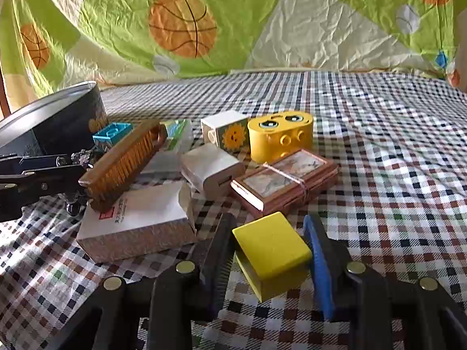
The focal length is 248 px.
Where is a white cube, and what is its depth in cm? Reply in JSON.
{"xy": [225, 131], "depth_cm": 22.5}
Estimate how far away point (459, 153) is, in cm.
21.7
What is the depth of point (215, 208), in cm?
17.3
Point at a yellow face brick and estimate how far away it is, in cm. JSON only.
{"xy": [280, 135], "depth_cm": 20.7}
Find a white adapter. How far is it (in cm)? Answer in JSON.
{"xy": [211, 171], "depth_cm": 17.6}
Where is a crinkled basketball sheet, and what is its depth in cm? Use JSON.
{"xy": [225, 0], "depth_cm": 42.3}
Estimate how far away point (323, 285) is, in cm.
7.2
